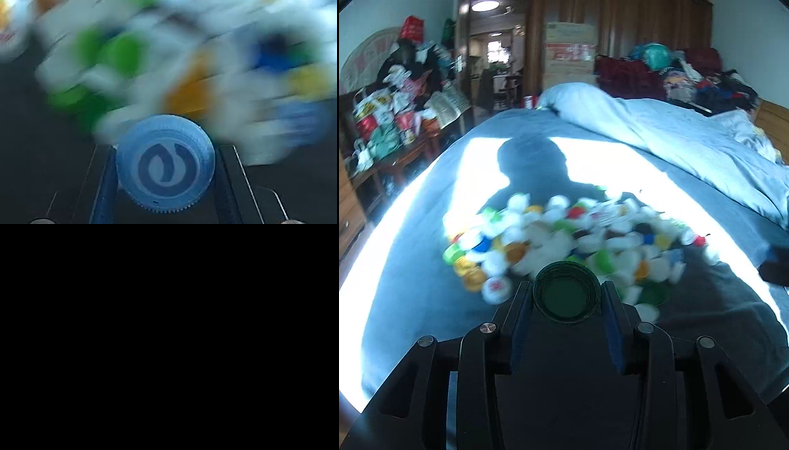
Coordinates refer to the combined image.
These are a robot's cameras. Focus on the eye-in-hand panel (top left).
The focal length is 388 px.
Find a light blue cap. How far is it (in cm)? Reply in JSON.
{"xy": [164, 168], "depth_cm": 11.2}
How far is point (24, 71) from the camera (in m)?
0.30
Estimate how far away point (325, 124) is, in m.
0.25
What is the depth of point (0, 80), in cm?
29.5
